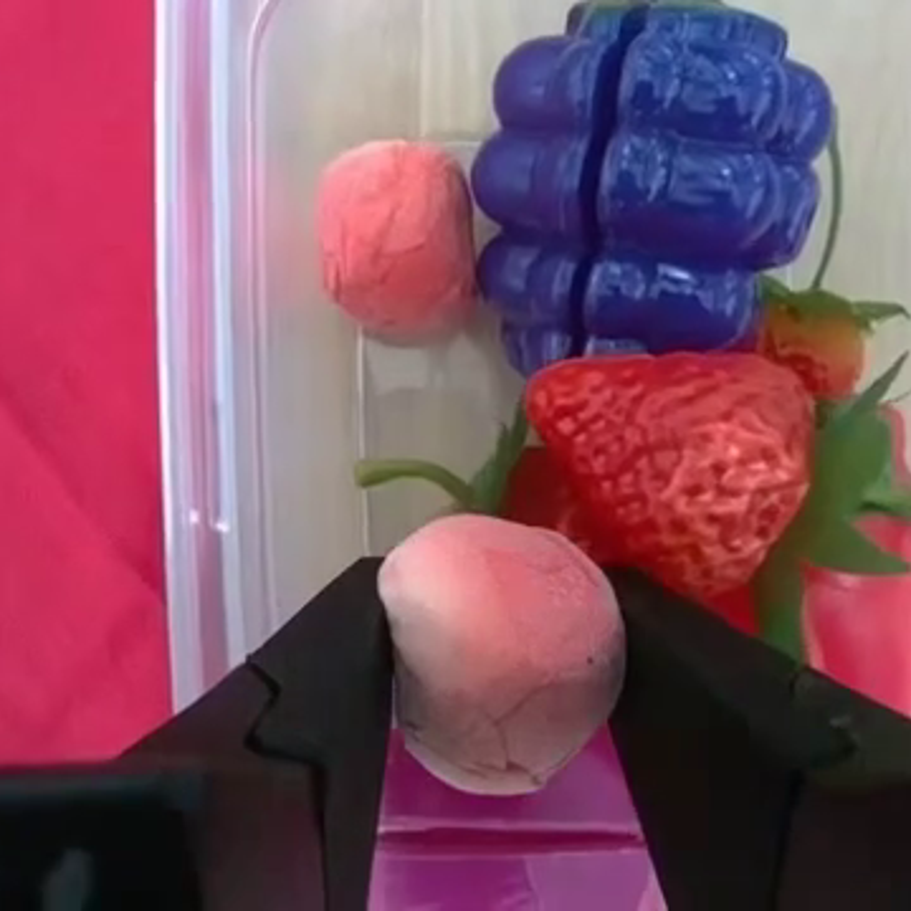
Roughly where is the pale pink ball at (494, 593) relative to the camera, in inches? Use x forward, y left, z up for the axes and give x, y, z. [3.3, -0.3, -0.5]
